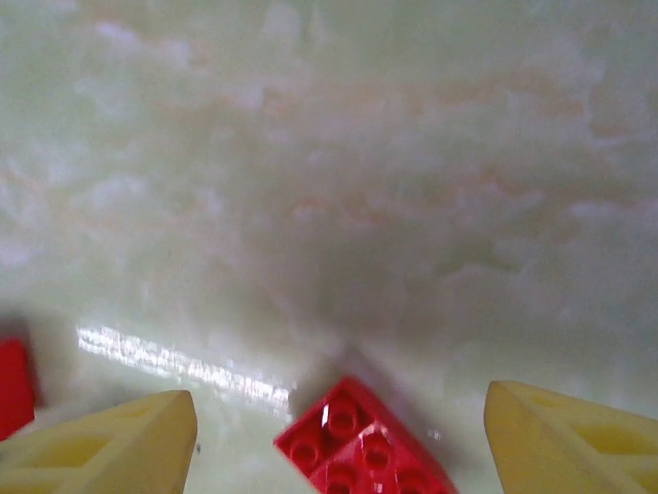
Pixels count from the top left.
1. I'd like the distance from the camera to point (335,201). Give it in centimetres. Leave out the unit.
14.1
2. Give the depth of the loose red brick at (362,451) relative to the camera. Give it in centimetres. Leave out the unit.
13.0
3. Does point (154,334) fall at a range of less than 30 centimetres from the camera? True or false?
true
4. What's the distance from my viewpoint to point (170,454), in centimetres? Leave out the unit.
8.1
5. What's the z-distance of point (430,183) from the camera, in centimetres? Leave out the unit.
14.0
